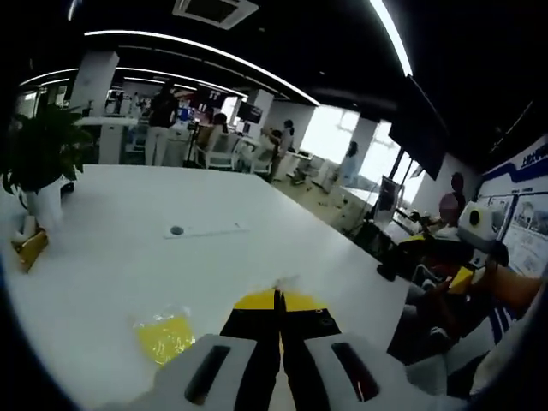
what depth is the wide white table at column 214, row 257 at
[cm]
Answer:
About 43 cm.
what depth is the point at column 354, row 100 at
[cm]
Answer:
About 394 cm.
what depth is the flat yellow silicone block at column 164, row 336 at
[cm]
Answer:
About 18 cm.
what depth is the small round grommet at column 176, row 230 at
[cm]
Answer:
About 47 cm.
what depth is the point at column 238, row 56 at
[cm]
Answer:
About 300 cm.
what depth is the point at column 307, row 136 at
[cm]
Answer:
About 569 cm.
